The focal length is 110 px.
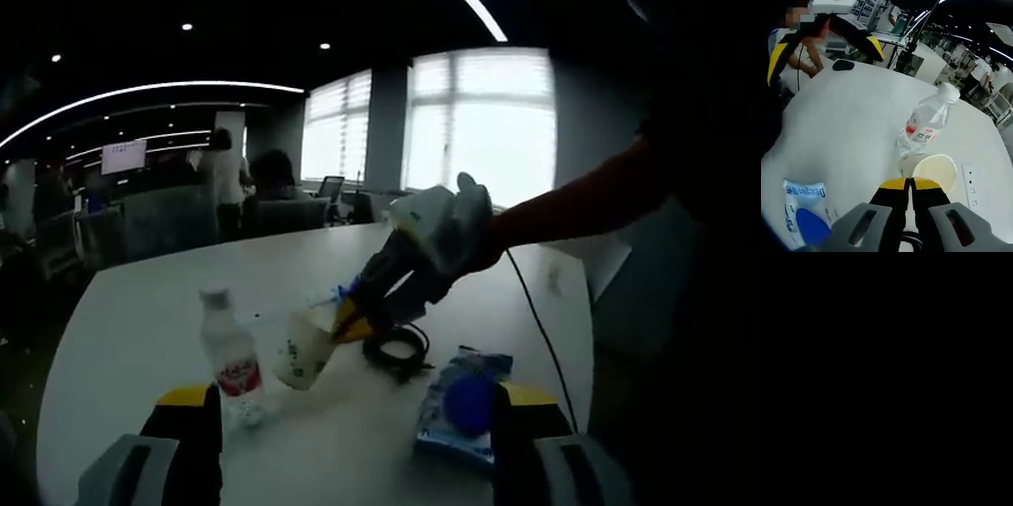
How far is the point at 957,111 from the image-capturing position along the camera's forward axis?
0.48 metres

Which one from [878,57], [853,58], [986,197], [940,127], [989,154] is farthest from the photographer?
[853,58]

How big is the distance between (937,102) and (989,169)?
1.437ft

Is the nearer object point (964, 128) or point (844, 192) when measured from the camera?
point (844, 192)

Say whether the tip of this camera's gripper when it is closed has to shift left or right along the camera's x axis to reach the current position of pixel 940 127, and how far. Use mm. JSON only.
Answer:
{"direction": "right", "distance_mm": 54}

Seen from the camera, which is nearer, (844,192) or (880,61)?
(880,61)

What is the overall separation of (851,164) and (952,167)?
7.40 inches

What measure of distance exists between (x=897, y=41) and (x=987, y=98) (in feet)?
11.41

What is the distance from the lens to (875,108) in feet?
1.08

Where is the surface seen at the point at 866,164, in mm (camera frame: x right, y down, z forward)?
(-45, 80, 222)

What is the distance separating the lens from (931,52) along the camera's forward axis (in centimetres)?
181.4

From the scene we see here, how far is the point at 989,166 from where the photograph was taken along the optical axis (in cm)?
30.4

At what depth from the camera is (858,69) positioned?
0.46 metres

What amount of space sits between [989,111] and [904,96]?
3032 millimetres

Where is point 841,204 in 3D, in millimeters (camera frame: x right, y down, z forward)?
(-94, 143, 156)

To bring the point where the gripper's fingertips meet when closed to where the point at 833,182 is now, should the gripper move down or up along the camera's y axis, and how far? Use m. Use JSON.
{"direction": "down", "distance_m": 0.049}

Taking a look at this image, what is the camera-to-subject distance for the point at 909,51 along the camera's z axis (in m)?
0.66

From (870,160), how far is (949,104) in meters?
0.19

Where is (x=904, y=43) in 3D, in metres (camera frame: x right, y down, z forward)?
(0.068, -0.441, 0.472)

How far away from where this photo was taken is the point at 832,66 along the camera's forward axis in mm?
413

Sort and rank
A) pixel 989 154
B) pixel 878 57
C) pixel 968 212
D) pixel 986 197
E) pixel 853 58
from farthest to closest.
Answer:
pixel 853 58 → pixel 989 154 → pixel 986 197 → pixel 878 57 → pixel 968 212

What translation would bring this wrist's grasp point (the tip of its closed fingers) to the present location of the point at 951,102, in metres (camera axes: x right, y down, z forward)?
(0.059, -0.093, 0.019)

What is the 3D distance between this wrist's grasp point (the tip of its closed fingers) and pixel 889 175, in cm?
11.2

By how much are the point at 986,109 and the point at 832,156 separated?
3314 millimetres

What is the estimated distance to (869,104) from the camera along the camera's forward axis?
1.100 ft

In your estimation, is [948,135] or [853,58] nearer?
[948,135]

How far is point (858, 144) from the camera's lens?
0.25 m
